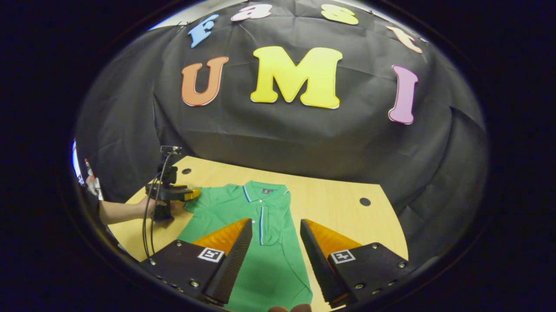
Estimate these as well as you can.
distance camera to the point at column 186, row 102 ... 22.2 inches
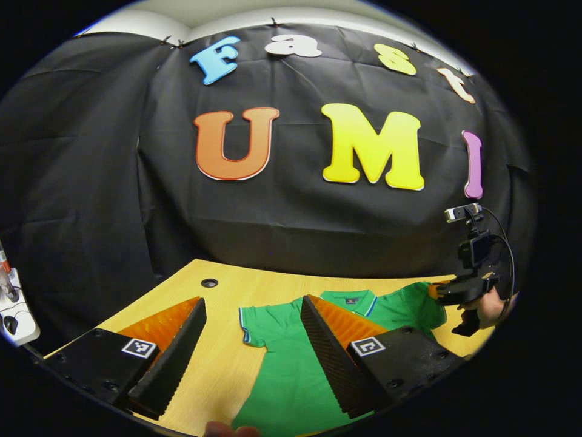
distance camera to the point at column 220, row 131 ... 22.4 inches
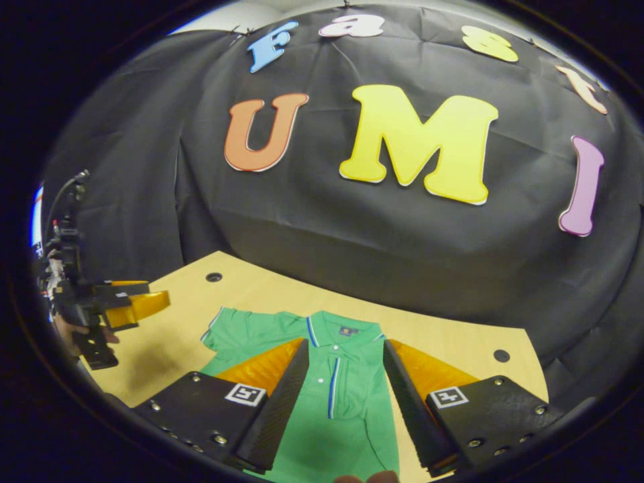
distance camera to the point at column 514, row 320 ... 15.7 inches
